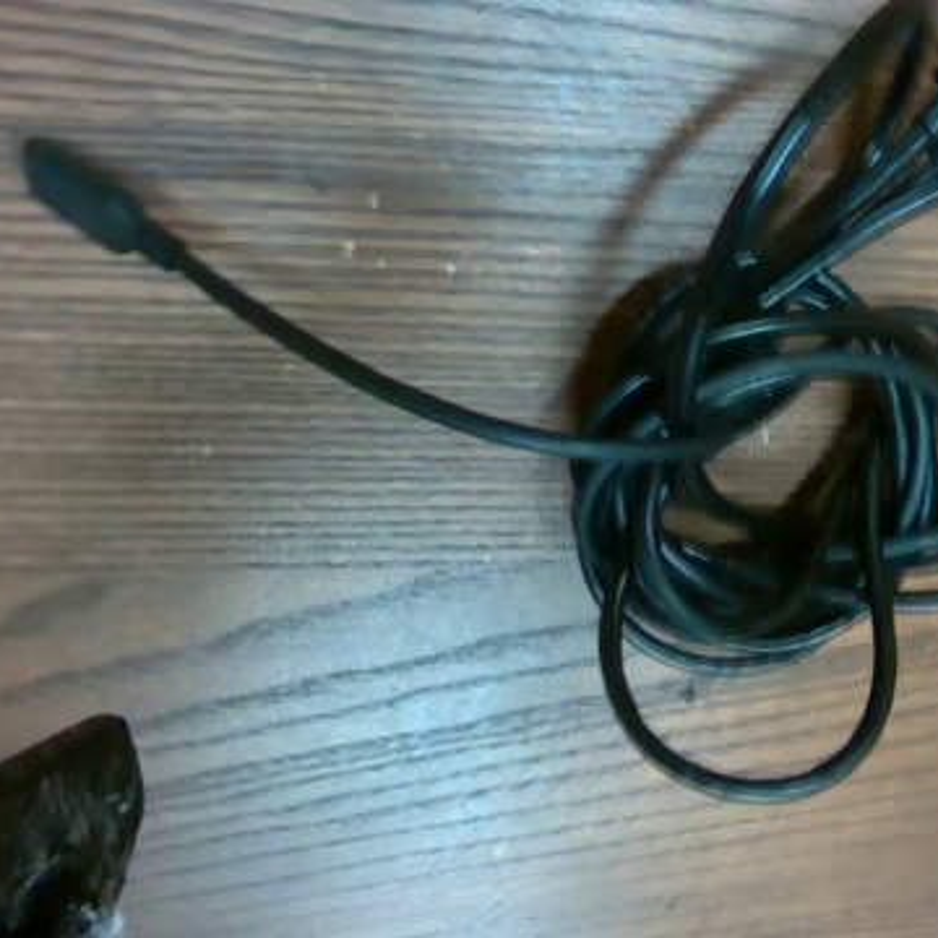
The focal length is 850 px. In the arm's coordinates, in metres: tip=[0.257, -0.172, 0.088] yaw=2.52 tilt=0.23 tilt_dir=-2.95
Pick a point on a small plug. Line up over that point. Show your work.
Small plug: pixel (76, 186)
Spot straight below the gripper: (490, 496)
Gap right in the image ≈ -0.075 m
Gap up in the image ≈ 0.063 m
Image right, in the arm's axes = (cos(yaw), sin(yaw)) = (cos(2.52), sin(2.52)) = (-0.813, 0.582)
Image up, in the arm's axes = (-sin(yaw), cos(yaw)) = (-0.582, -0.813)
Move = gap right · image right + gap up · image up = -0.075 · (-0.813, 0.582) + 0.063 · (-0.582, -0.813) = (0.024, -0.095) m
Target = tip + move = (0.257, -0.172) + (0.024, -0.095) = (0.281, -0.267) m
Length of the move = √(0.024² + (-0.095)²) = 0.098 m
Lined up before moving (within 0.02 m)? 0.098 ≥ 0.02, so no
